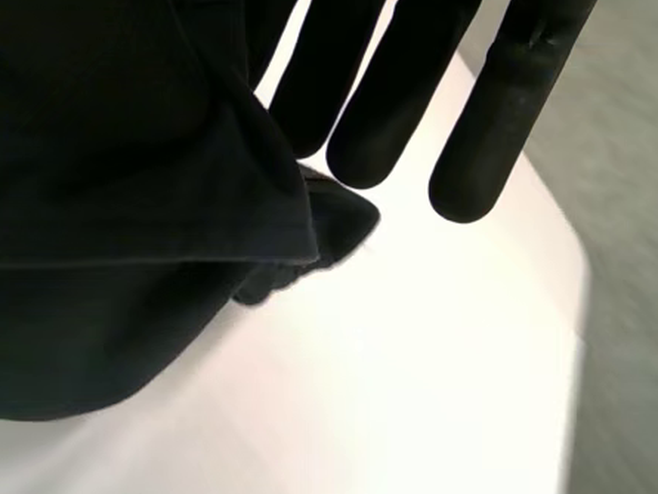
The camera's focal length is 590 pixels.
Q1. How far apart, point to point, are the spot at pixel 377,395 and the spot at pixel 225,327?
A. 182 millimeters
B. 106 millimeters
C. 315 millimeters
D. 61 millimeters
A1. B. 106 millimeters

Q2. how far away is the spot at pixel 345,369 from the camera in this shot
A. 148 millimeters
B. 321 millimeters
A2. B. 321 millimeters

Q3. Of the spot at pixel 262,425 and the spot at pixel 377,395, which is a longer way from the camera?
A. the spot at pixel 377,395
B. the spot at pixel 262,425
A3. A. the spot at pixel 377,395

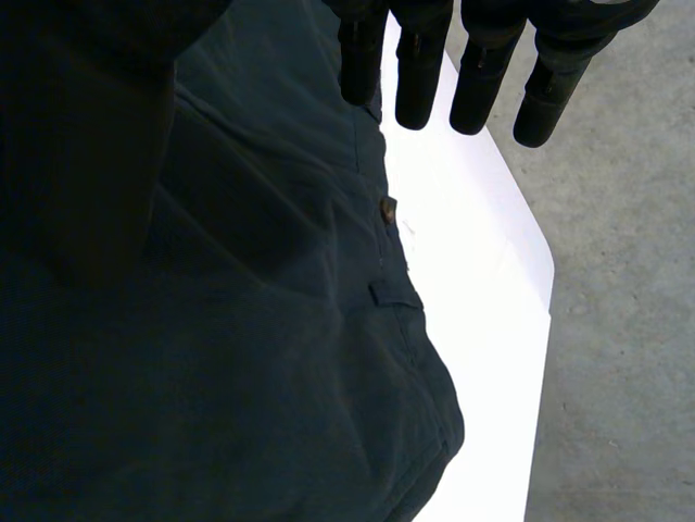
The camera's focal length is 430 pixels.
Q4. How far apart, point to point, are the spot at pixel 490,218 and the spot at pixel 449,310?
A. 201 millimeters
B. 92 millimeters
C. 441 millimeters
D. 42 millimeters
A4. A. 201 millimeters

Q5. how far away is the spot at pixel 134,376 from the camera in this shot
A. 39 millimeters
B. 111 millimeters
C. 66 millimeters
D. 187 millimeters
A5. B. 111 millimeters

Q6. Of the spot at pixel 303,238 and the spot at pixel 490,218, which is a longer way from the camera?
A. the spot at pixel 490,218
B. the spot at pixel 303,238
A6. A. the spot at pixel 490,218

